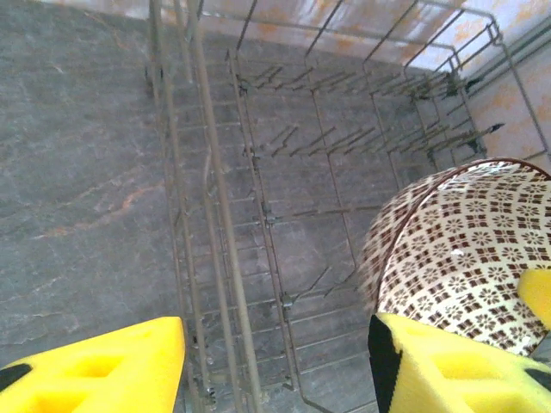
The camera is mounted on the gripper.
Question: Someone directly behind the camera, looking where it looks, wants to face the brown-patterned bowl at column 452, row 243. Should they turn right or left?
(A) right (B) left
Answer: (A) right

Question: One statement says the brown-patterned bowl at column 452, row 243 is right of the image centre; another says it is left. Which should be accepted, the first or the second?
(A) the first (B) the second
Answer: (A) the first

